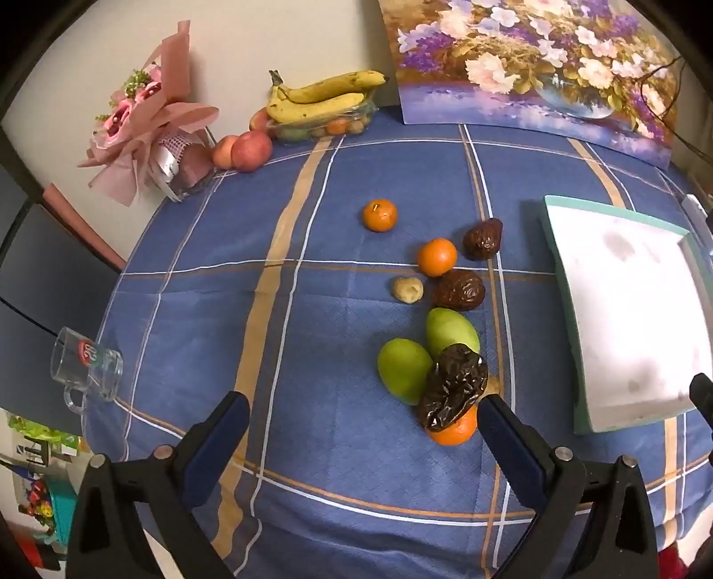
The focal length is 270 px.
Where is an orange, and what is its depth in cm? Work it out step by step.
Location: (436, 256)
Opposite edges: (427, 242), (446, 271)
Size in pixels = √((446 - 427)² + (271 - 242)²) = 35 px
Real size ≈ 3.0 cm
Distance = focal length · real size / size in pixels = 270 · 3.0 / 35 = 23.1 cm
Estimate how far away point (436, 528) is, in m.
0.150
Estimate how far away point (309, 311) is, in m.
0.254
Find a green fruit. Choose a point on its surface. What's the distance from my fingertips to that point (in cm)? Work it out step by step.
Where the fingertips would meet: at (360, 384), depth ≈ 13.1 cm
Green fruit: at (404, 362), depth ≈ 18.3 cm
Forward = object depth - fingertip depth = 18.3 - 13.1 = 5.2 cm
Right of the fingertips ≈ 3.0 cm
Down from the fingertips ≈ -0.1 cm
Total distance = √(forward² + right² + down²) = √(5.2² + 3.0² + (-0.1)²) = 6.0 cm
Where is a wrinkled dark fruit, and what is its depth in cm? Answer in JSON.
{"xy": [456, 378], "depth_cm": 14.5}
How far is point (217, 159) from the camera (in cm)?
40.2
